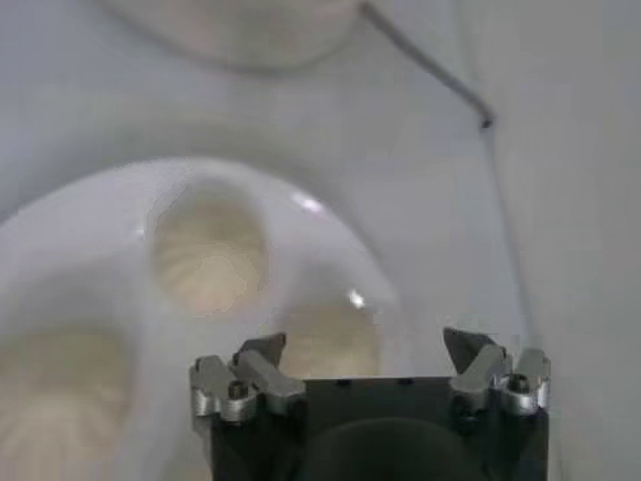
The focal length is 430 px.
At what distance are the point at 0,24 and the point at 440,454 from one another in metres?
0.391

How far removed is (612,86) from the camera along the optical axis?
36.8 centimetres

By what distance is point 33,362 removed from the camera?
0.263 meters

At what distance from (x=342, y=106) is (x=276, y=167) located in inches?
4.33

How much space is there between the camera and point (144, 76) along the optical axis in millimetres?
357

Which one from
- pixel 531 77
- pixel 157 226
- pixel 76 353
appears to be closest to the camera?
pixel 76 353

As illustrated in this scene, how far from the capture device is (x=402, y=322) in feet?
1.214

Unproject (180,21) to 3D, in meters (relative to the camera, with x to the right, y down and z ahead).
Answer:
(-0.118, -0.186, 0.379)

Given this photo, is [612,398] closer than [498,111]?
Yes

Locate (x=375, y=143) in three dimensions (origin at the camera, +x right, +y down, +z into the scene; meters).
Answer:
(0.058, -0.101, 0.446)

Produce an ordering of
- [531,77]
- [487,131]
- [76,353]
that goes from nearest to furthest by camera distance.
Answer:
[76,353] < [531,77] < [487,131]

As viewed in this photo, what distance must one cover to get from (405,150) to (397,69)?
10.4cm

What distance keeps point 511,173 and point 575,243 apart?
114mm

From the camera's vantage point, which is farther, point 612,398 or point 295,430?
point 612,398

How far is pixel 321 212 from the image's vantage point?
36.0 centimetres

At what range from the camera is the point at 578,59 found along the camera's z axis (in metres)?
0.396

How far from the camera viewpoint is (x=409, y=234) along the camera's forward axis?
16.89 inches

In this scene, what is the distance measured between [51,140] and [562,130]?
0.447m

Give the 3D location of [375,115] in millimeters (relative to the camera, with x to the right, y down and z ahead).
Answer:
(59, -133, 457)

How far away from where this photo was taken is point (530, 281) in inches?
18.30

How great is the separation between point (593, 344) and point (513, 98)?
27.7 centimetres

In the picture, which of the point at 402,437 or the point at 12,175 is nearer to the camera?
the point at 402,437

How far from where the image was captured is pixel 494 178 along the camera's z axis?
0.509m
